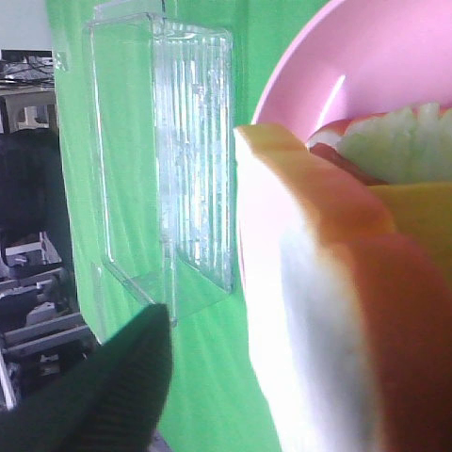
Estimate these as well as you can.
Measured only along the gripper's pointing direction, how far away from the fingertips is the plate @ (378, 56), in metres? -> 0.085m
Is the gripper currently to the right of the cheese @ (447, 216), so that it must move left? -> No
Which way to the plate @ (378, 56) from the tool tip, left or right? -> Right
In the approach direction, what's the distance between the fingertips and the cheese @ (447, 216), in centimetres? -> 0.8cm
